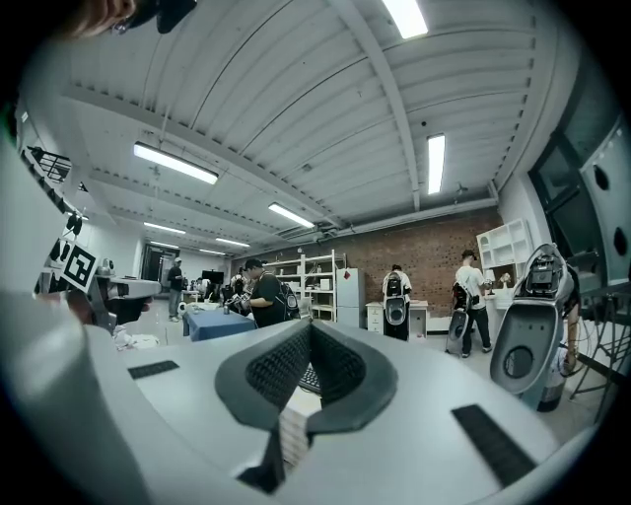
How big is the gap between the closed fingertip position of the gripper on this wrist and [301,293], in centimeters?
408.1

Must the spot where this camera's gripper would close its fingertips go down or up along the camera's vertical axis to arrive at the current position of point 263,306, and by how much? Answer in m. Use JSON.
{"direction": "down", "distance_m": 0.583}

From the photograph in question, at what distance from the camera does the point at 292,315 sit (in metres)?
1.70

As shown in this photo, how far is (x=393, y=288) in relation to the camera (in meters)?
2.24

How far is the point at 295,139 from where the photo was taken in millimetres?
1632

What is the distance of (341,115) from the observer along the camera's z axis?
4.278ft

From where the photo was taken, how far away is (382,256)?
11.391 feet

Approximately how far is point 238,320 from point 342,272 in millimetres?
2438

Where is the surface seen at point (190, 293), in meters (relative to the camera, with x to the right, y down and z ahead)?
(-4.353, 1.623, 4.344)

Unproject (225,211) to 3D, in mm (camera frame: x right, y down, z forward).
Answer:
(-2215, -928, 3421)

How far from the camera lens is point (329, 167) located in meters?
2.13

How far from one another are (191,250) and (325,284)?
545.6cm

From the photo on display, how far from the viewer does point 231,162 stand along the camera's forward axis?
169.9 centimetres

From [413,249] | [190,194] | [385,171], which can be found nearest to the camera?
[385,171]

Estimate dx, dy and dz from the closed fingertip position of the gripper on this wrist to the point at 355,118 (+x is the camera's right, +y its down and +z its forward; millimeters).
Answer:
(485, -1498, 1219)

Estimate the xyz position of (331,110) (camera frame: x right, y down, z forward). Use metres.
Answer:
(0.204, -1.463, 1.252)

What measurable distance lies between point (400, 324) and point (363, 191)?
257.4 cm

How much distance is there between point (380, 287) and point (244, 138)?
152.61 inches

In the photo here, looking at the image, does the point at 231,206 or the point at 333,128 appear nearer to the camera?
the point at 333,128

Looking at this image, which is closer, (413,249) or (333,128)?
(333,128)

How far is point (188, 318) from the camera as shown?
134.7 centimetres

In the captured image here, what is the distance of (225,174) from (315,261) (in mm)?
3171

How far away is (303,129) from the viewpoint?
1.49 m

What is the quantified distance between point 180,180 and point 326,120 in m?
2.71

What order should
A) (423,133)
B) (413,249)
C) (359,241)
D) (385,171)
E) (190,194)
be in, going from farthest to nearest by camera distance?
(359,241) → (413,249) → (190,194) → (385,171) → (423,133)

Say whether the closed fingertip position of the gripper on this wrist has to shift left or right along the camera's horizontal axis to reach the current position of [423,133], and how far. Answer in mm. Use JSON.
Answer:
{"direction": "right", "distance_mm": 1407}

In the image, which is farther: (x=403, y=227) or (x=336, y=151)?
(x=403, y=227)
